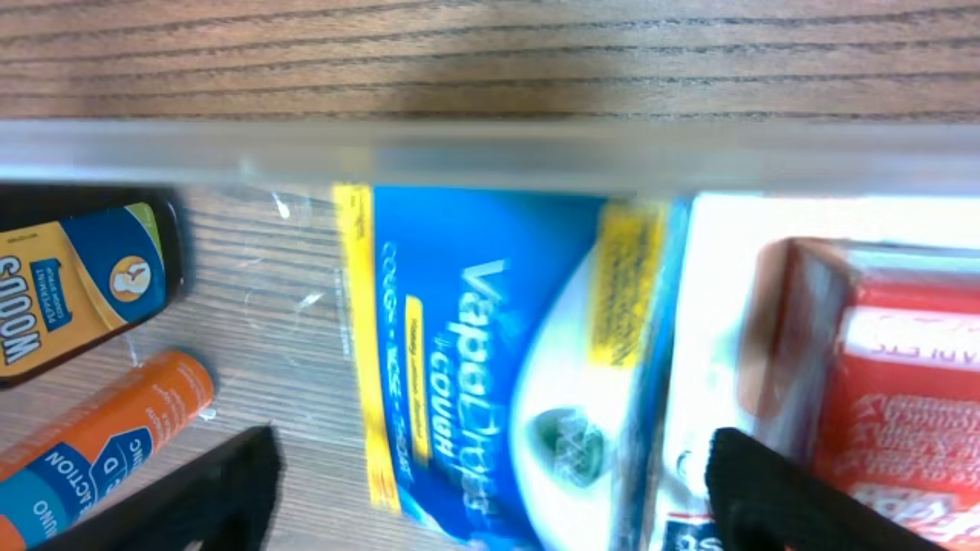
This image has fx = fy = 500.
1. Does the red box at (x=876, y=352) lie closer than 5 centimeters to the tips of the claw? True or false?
False.
